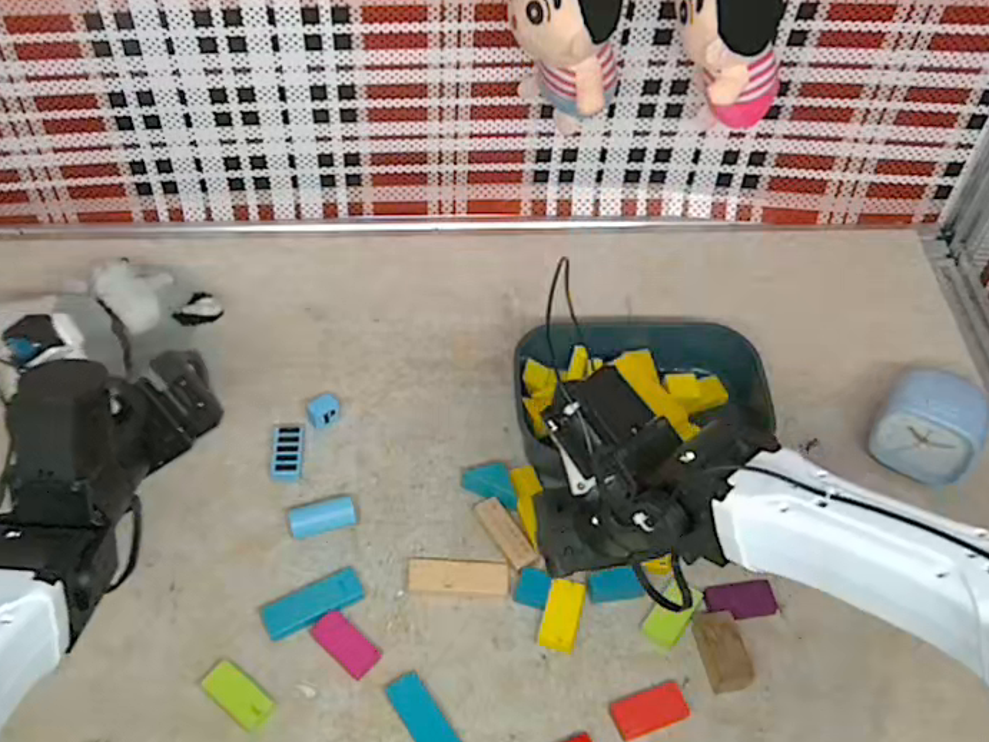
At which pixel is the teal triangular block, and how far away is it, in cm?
(493, 479), 99.6 cm
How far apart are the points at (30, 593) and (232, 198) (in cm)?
75.3
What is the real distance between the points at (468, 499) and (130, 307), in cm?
38.8
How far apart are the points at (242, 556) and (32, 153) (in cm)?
54.0
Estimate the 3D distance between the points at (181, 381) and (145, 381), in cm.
2.6
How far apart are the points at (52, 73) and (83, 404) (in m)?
0.587
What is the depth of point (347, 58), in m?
1.112
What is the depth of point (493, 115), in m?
1.175
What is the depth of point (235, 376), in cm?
111.1
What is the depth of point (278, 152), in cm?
122.1
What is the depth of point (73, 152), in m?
1.206
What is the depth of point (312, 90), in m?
1.145
